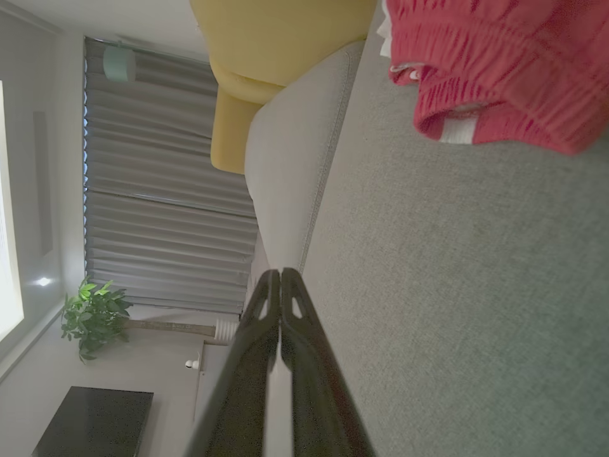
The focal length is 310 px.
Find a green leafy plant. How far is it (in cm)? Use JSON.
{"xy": [94, 311], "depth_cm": 324.5}
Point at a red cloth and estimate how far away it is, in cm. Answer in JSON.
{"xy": [563, 64], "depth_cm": 8.5}
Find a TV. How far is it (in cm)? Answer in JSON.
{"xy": [97, 424], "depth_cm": 241.2}
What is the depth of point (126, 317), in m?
3.547
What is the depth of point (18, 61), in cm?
252.0
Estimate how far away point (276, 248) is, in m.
0.741
